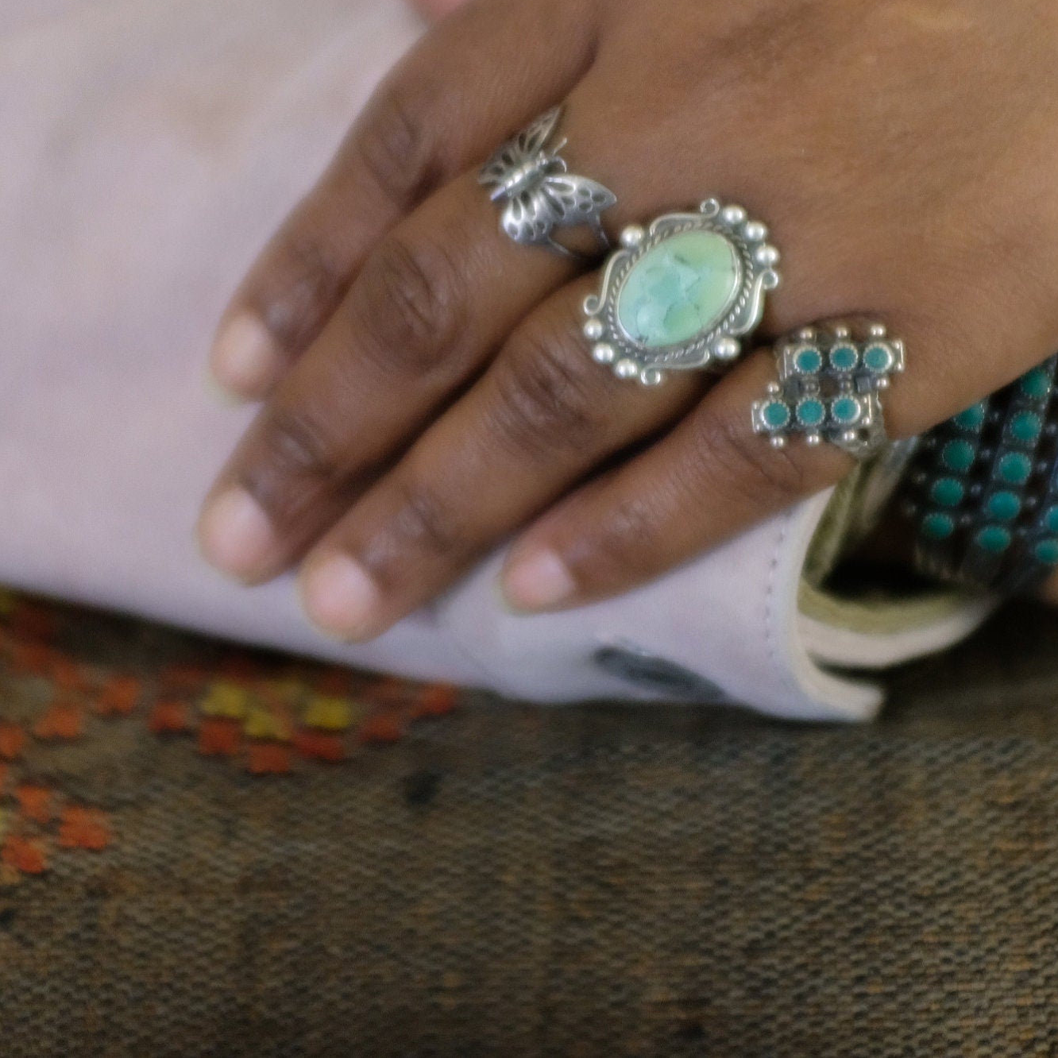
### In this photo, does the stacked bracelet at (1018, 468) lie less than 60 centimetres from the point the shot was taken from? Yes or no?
yes

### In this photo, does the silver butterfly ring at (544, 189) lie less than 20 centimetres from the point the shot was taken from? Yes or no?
no

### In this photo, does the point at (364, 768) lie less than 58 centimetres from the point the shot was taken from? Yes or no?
yes

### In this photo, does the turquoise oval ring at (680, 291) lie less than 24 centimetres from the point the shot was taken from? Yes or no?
no

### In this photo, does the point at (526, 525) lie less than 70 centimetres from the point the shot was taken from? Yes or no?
yes

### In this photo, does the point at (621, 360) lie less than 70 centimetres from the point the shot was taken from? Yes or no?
yes

